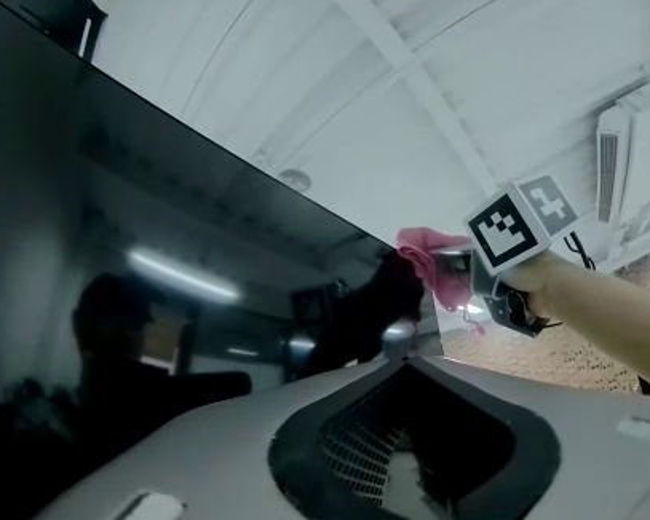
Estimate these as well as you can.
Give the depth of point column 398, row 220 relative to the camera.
2.15 metres
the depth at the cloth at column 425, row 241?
0.31 metres
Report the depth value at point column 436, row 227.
2.18 metres
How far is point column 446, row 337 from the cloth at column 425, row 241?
5.08 metres
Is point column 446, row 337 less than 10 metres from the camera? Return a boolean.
true
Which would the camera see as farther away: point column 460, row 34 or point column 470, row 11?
point column 460, row 34
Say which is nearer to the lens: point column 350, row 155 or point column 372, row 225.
point column 350, row 155
